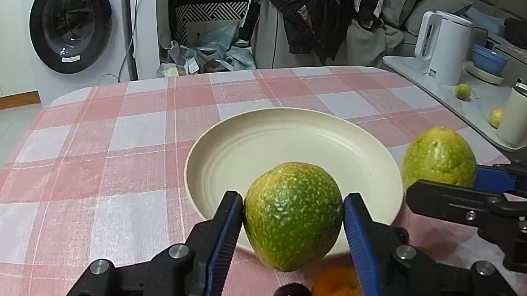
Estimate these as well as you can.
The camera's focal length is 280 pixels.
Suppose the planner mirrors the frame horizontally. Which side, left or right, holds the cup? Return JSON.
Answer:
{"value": "left"}
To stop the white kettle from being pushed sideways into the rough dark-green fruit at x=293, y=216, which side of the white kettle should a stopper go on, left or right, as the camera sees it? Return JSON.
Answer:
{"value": "left"}
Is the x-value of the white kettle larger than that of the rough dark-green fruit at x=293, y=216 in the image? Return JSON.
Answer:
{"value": "yes"}
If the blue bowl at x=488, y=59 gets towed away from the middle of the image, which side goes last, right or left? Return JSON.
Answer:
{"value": "left"}
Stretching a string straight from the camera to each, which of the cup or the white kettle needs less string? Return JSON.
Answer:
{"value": "the cup"}
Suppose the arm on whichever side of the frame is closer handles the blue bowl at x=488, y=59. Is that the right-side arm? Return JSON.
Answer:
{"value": "yes"}
